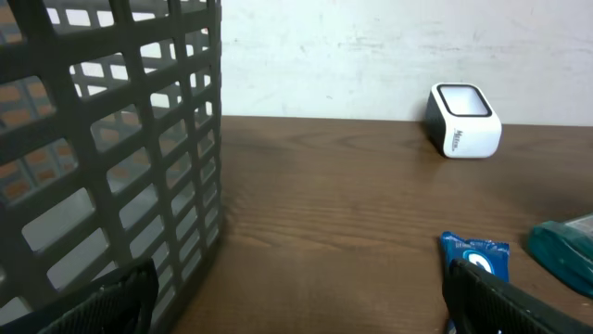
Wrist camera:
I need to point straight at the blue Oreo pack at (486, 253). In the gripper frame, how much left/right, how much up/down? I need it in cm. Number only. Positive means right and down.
17.9, 12.6
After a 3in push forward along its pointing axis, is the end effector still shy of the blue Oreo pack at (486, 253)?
yes
